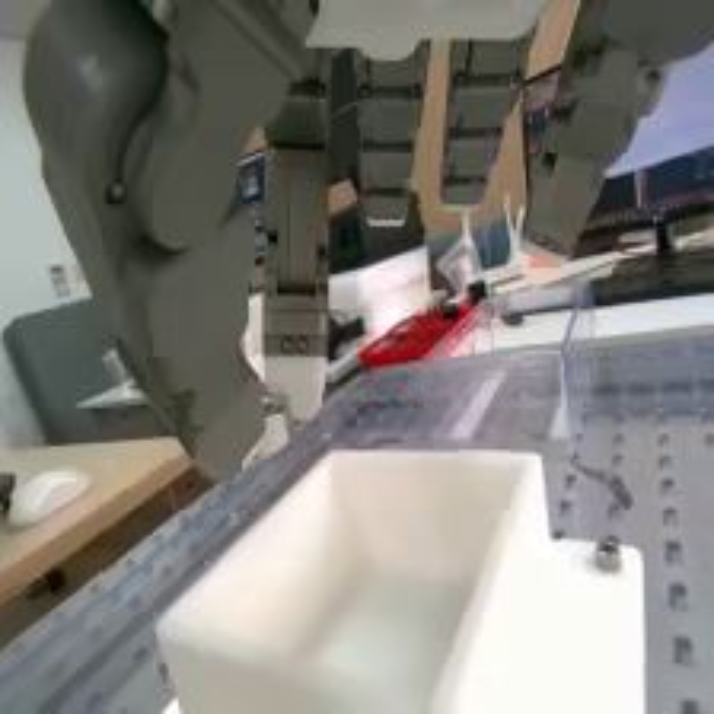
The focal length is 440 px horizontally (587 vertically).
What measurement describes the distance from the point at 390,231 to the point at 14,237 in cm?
269.9

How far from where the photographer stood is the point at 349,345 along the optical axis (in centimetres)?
118.9

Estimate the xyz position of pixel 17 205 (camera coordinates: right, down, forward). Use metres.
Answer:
(-2.204, -0.724, 2.774)

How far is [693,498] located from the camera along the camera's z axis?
269mm

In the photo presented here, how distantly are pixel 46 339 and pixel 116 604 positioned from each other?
9.965ft

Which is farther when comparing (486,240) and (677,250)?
(486,240)

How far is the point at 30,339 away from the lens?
2696 millimetres

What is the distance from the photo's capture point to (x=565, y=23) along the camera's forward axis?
95.57 inches

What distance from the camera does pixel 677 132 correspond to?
0.90 metres

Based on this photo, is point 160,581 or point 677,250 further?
point 677,250

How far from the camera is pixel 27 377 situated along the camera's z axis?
2.72 meters

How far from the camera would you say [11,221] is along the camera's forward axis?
2744mm

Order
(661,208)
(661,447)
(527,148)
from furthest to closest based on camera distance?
(527,148)
(661,208)
(661,447)

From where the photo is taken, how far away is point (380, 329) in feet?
4.13

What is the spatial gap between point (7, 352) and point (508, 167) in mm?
3243

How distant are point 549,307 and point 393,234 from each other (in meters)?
0.93

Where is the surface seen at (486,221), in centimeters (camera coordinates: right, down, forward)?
(81.6, -66.2, 286.1)

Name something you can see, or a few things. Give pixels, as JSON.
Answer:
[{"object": "open-topped white container", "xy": [205, 629]}]
